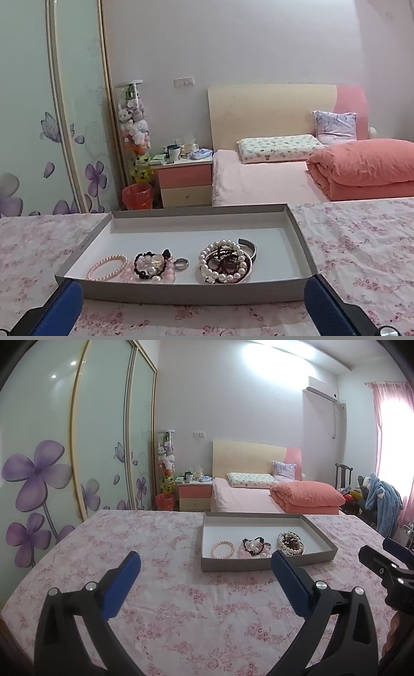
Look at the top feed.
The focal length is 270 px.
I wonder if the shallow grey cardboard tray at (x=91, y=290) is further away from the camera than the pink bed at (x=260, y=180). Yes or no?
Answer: no
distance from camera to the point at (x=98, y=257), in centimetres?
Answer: 38.5
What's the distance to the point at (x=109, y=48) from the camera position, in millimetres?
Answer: 2233
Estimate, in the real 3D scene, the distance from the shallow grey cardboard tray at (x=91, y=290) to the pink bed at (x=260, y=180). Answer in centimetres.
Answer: 139.0
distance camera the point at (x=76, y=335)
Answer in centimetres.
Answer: 22.7
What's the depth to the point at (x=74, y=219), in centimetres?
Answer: 54.7
